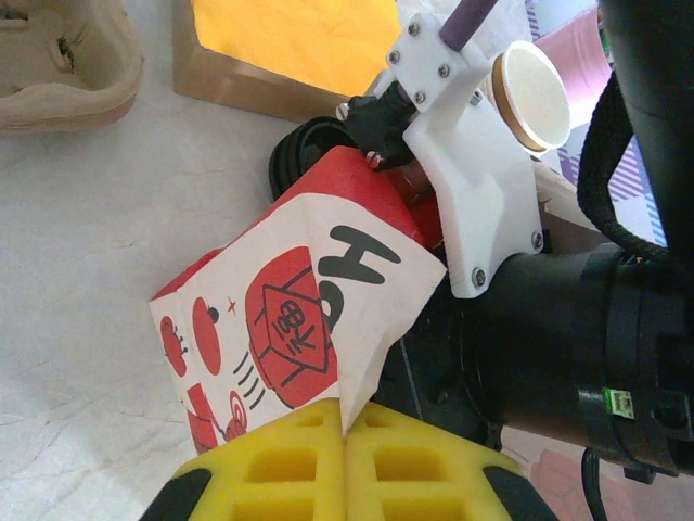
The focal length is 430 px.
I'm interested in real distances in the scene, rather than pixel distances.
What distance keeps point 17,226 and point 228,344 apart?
0.571 feet

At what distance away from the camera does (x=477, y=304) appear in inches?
5.07

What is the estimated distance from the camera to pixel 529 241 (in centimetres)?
14.8

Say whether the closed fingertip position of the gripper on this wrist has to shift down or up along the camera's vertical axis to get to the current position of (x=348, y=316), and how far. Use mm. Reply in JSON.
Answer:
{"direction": "up", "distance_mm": 23}

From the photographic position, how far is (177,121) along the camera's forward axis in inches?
12.17

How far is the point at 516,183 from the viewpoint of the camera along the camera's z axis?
146mm

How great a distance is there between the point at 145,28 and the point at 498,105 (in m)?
0.264

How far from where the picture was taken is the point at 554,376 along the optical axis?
10.8cm

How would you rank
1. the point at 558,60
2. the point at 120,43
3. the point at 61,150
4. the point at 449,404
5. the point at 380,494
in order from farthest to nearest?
1. the point at 558,60
2. the point at 61,150
3. the point at 120,43
4. the point at 449,404
5. the point at 380,494

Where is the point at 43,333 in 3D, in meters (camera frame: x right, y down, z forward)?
(-0.172, 0.041, 0.244)

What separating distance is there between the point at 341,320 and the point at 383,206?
4.5 centimetres

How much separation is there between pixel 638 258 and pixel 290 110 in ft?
0.954

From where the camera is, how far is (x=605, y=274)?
107 millimetres

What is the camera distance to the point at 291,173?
302mm

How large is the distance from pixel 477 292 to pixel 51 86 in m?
0.230

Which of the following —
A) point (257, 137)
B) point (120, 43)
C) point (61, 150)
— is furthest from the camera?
point (257, 137)

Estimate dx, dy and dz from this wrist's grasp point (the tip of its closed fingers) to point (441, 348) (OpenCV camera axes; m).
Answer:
(0.029, -0.009, 0.034)

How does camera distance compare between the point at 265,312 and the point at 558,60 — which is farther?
the point at 558,60

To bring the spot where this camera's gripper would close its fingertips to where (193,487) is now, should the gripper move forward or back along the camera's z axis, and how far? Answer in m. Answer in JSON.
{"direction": "back", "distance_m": 0.034}

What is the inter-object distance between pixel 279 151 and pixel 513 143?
0.660 ft

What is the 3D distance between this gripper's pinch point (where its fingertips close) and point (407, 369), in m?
0.029

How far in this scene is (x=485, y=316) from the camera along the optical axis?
12.6cm

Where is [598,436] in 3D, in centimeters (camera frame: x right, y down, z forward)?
(6.4, 4.3, 10.5)

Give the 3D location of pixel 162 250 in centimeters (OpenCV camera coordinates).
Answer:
(-12.1, -0.8, 28.9)

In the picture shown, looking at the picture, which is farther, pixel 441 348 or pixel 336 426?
pixel 441 348

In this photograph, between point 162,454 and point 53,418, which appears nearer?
point 53,418

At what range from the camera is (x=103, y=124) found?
0.242 metres
